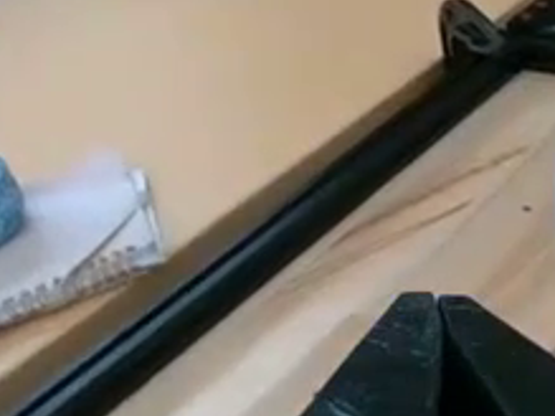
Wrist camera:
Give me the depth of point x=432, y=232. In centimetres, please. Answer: Around 39.7 cm
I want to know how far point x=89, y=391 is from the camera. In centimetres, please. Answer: Around 34.9 cm
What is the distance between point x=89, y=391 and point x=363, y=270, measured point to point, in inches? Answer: Around 5.3 in
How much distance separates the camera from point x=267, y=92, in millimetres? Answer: Around 596 mm
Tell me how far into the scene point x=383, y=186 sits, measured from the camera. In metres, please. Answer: Around 0.443 m
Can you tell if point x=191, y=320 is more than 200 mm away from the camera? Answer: Yes
